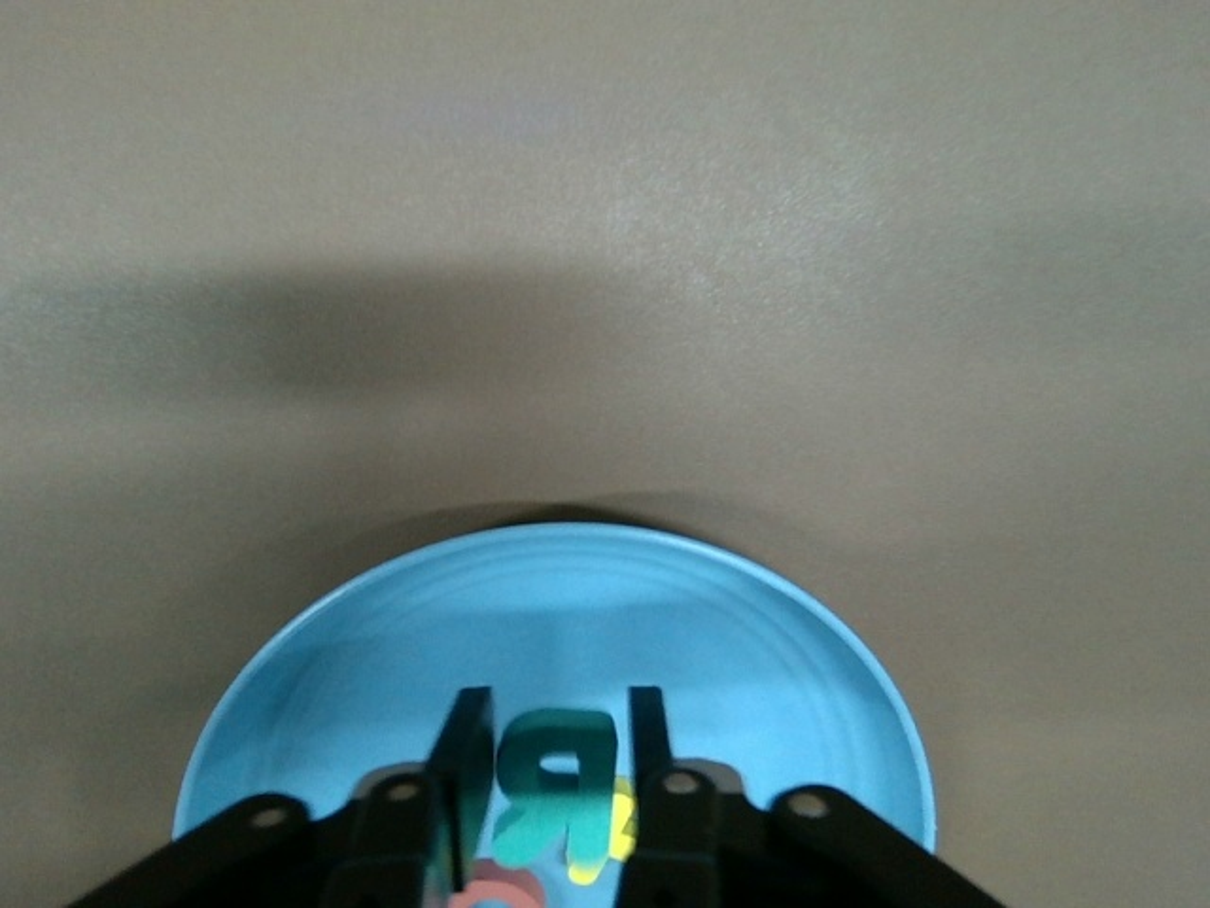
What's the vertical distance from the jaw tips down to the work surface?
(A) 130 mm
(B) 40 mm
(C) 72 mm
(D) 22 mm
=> (B)
